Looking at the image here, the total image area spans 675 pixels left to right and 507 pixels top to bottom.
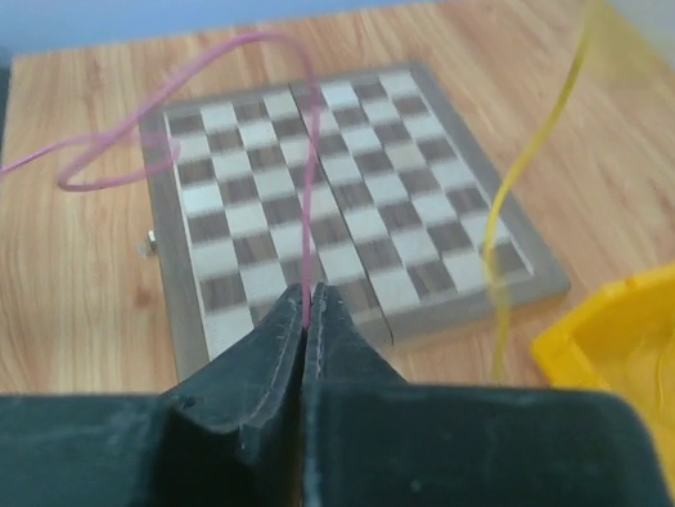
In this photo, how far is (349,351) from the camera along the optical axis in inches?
3.78

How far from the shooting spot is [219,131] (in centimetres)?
49.2

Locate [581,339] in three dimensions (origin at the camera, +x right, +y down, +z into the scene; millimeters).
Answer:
(163, 57, 371)

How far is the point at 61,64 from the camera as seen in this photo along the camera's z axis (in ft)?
1.905

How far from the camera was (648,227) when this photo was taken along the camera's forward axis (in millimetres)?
476

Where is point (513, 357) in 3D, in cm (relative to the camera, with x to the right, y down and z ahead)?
(12.7, 7.4, 40.1)

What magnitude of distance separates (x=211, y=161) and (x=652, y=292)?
1.138 ft

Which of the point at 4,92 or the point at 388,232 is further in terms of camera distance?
the point at 4,92

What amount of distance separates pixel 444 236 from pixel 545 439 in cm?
40.5

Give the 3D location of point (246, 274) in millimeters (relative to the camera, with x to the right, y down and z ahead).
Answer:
(-67, 15, 405)

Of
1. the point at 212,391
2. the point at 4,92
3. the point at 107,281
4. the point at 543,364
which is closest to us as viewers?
the point at 212,391

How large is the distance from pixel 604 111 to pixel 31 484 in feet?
2.059

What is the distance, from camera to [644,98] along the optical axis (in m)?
0.578

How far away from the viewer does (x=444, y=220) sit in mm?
440

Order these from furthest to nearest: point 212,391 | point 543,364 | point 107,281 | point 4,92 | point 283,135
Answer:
point 4,92 > point 283,135 > point 107,281 > point 543,364 > point 212,391

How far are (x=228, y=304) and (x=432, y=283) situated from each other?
0.485 feet

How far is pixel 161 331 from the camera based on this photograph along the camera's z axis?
1.321 feet

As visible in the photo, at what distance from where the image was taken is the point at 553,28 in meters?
0.649

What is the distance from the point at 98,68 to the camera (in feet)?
1.898

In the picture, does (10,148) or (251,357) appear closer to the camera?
(251,357)

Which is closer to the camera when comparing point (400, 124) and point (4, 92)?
point (400, 124)

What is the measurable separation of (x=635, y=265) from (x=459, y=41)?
32.4 centimetres

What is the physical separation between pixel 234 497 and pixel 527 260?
39.7cm
